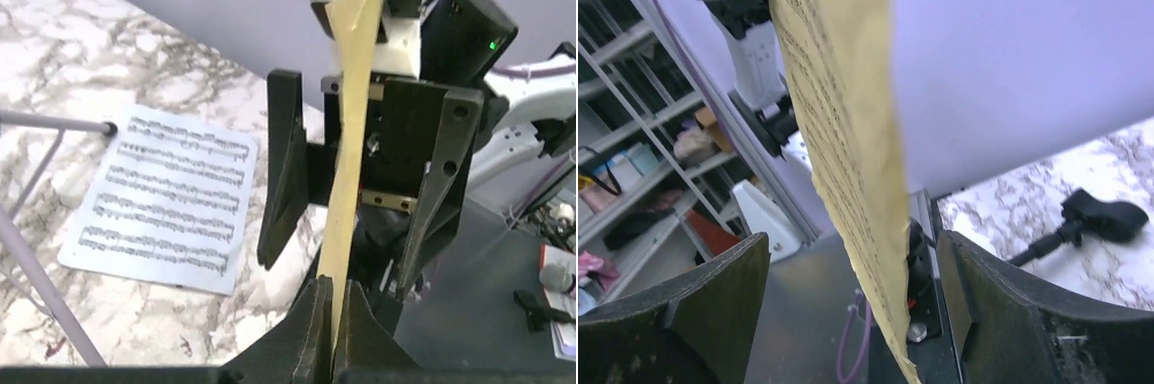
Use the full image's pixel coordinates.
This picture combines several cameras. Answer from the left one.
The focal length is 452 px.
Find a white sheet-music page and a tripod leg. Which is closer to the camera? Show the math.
White sheet-music page: at (170, 198), depth ≈ 63.6 cm
Tripod leg: at (31, 264), depth ≈ 37.3 cm
Comparison: 37.3 < 63.6
Answer: tripod leg
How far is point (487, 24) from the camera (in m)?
0.300
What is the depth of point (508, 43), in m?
0.317
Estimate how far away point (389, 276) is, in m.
0.699
